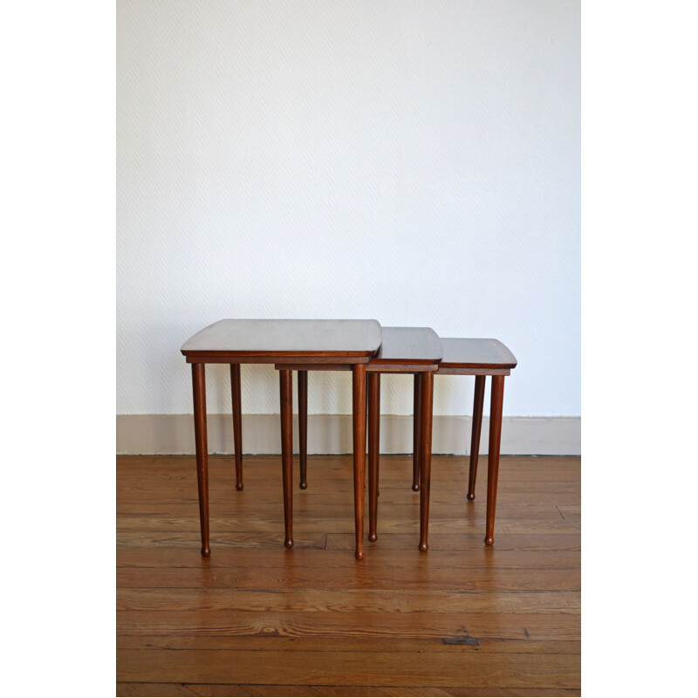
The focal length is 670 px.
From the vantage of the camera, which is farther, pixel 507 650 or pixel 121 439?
pixel 121 439

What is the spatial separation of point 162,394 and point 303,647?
1460 mm

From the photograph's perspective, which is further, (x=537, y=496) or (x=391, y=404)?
(x=391, y=404)

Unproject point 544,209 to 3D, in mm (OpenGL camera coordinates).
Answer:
(728, 520, -2488)

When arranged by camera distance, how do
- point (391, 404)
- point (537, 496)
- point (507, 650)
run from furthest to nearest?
point (391, 404), point (537, 496), point (507, 650)

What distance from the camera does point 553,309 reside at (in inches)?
101

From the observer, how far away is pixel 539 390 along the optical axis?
103 inches

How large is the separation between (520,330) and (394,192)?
714mm

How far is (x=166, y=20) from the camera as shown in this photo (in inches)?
94.8

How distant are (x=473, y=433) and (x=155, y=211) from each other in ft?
4.67

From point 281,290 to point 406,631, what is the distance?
144 cm

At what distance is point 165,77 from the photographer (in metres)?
2.44

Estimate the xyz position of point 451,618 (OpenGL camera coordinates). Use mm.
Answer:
(230, -603, -1492)

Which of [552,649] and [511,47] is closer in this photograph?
[552,649]

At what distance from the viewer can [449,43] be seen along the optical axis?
2.40 m

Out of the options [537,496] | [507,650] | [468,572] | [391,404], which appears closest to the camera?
[507,650]

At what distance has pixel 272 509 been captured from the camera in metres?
2.11

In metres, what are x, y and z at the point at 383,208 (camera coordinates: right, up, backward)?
(0.13, 0.52, -2.49)

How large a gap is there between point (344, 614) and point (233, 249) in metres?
1.48

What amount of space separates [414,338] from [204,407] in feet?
2.22

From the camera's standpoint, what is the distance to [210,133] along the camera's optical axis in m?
2.47

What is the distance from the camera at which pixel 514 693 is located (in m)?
1.24

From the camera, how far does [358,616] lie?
1503mm
